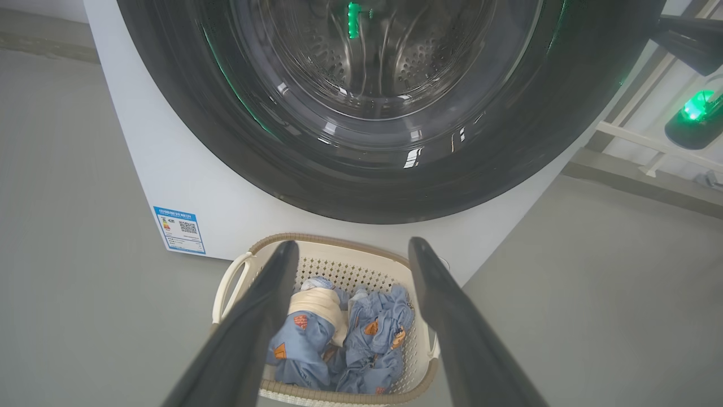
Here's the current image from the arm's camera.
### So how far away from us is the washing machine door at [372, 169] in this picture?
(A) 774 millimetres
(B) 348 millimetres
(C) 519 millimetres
(B) 348 millimetres

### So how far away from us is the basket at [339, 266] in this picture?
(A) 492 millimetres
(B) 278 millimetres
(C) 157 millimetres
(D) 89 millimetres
(A) 492 millimetres

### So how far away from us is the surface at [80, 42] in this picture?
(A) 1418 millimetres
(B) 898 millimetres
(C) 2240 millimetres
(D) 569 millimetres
(B) 898 millimetres

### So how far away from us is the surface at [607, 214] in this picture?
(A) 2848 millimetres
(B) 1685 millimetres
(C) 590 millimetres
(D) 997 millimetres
(D) 997 millimetres

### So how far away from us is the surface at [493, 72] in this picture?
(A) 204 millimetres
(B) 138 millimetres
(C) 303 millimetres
(C) 303 millimetres

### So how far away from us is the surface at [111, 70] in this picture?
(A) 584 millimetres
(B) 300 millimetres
(B) 300 millimetres

